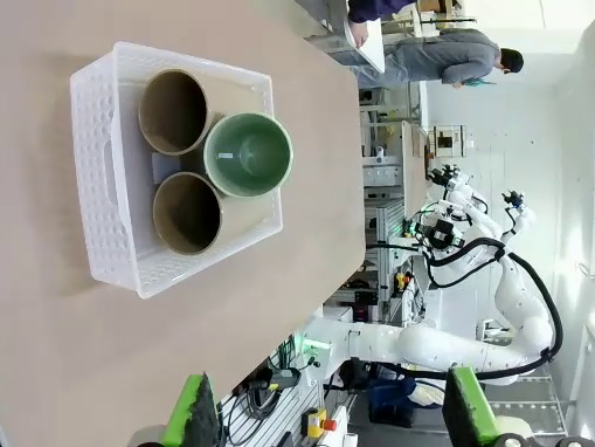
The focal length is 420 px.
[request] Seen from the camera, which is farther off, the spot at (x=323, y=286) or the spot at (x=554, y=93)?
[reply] The spot at (x=554, y=93)
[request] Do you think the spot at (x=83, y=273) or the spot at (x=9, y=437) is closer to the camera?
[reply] The spot at (x=9, y=437)
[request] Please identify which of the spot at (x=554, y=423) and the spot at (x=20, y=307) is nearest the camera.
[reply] The spot at (x=20, y=307)
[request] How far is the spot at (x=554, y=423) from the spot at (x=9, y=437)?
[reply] About 213.4 inches
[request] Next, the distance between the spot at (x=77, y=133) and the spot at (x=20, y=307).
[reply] About 6.6 inches
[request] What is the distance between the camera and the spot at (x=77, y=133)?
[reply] About 14.3 inches
